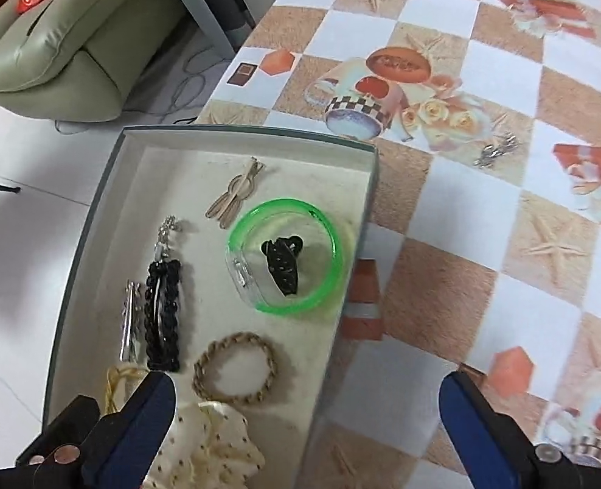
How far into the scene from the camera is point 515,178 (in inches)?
8.96

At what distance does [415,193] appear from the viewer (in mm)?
243

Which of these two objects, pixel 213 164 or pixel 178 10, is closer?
pixel 213 164

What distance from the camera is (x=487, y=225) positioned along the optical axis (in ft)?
0.74

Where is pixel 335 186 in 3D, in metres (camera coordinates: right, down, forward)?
(0.024, -0.040, 0.255)

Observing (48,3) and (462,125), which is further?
(48,3)

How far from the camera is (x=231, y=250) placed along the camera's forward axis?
25.2 centimetres

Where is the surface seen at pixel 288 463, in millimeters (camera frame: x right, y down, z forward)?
(-8, 139, 212)

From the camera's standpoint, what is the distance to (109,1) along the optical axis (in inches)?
25.40

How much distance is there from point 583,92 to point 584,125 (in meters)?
0.04

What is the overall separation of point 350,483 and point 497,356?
123mm

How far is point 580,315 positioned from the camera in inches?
7.58

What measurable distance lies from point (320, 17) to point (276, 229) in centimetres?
21.2

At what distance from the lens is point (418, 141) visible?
0.25 m

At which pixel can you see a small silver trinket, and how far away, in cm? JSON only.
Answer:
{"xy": [497, 150], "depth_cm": 23.5}

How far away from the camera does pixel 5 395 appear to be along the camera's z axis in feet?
3.30

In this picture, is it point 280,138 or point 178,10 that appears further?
point 178,10

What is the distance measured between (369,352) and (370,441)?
0.06 m

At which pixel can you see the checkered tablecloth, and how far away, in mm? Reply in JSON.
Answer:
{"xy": [528, 251], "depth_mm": 213}
